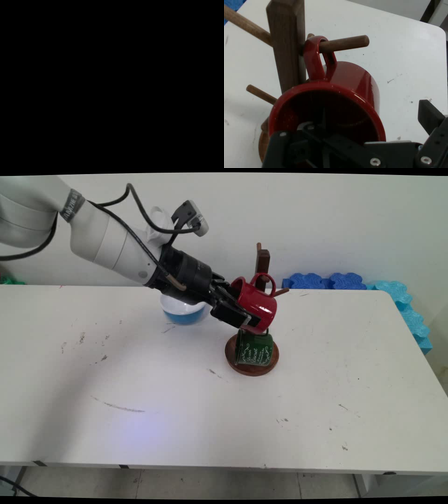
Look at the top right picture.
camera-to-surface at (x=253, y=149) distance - 39.5 centimetres
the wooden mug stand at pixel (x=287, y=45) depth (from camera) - 17.3 centimetres
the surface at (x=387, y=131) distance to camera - 44.2 centimetres
